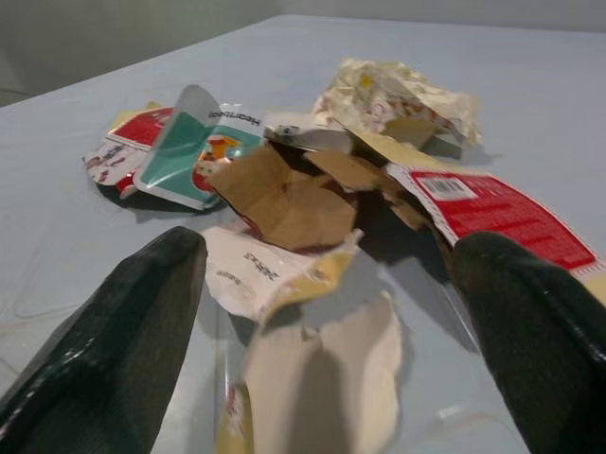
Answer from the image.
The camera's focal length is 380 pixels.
**Question:** Camera distance of the cream torn wrapper at (312, 364)? Reply in plain English.
**Answer:** Roughly 6.5 inches from the viewpoint.

**Question:** Tell me the distance from the camera to pixel (173, 156). Reply in plain English.
**Answer:** 10.2 inches from the camera.

**Question:** How far from the camera would you say pixel (147, 230) is? Reply in plain English.
**Answer:** 9.5 inches from the camera.

